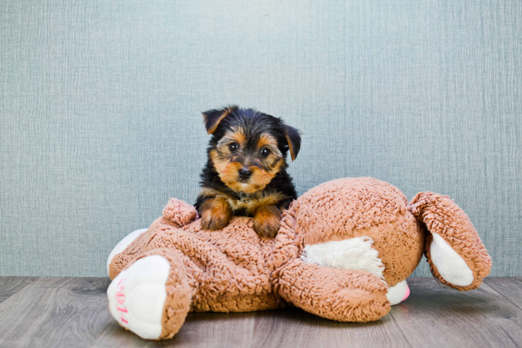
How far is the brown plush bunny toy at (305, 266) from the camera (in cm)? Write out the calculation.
Endpoints: (107, 271), (481, 240)
True span: about 38.6 cm
Apparent span = sqrt((481 - 107)^2 + (271 - 240)^2) = 375 px
Focal length: about 550 px
Depth = focal length * true span / apparent span = 550 * 38.6 / 375 = 56.6 cm
